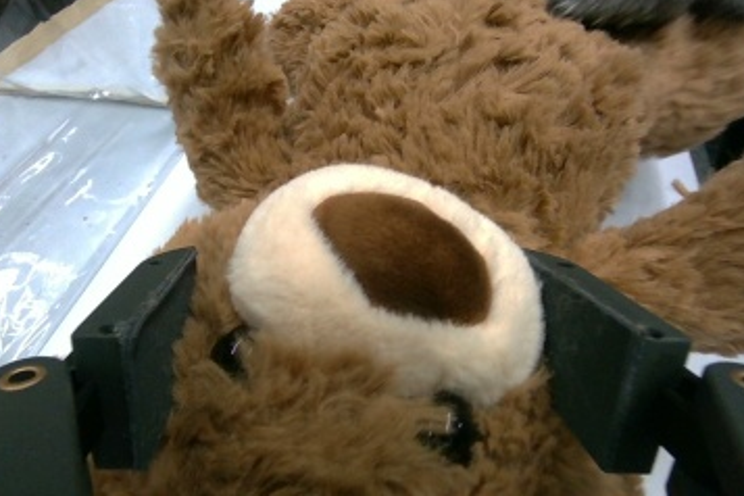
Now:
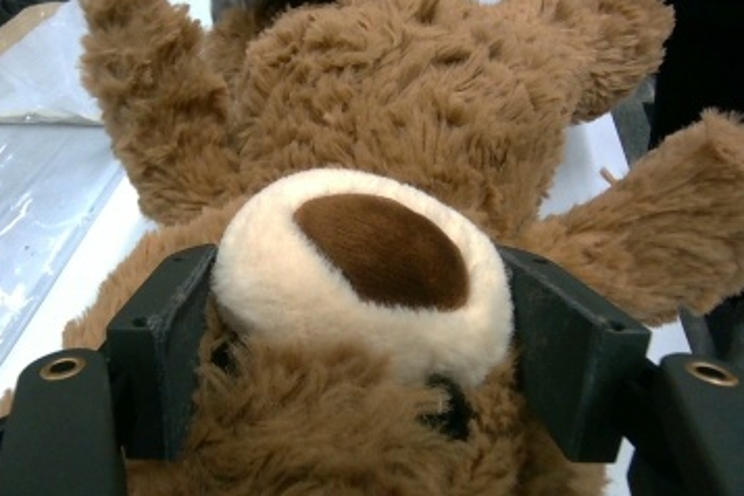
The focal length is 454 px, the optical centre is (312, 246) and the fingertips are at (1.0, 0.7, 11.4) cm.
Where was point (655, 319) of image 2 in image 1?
[729, 348]
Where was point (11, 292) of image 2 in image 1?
[66, 263]
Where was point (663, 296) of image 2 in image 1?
[738, 322]
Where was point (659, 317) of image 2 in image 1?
[734, 346]
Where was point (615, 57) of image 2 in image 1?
[704, 89]
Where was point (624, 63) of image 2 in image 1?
[712, 98]
